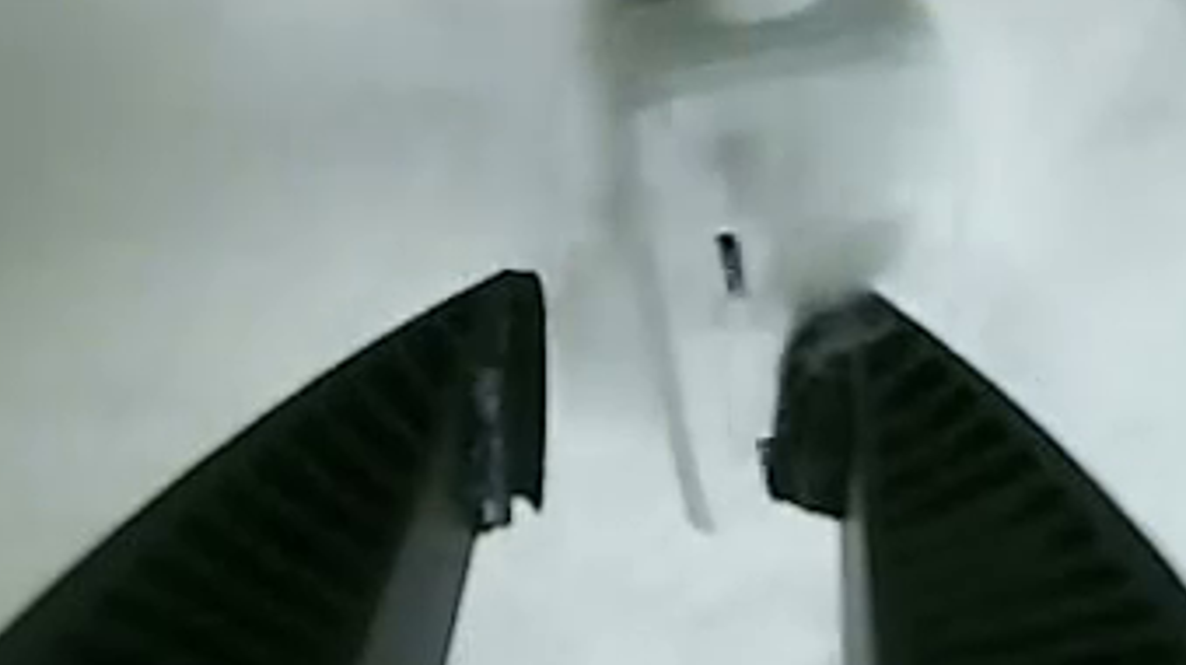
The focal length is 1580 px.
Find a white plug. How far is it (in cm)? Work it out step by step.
Location: (781, 85)
Endpoints: (630, 240), (930, 192)
Size in pixels = sqrt((930 - 630)^2 + (240 - 192)^2) = 304 px
Actual size ≈ 2.7 cm
Depth = focal length * actual size / size in pixels = 1580 * 2.7 / 304 = 14.0 cm
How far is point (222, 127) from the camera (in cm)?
15.8
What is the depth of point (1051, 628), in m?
0.093
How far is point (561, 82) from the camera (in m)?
0.155
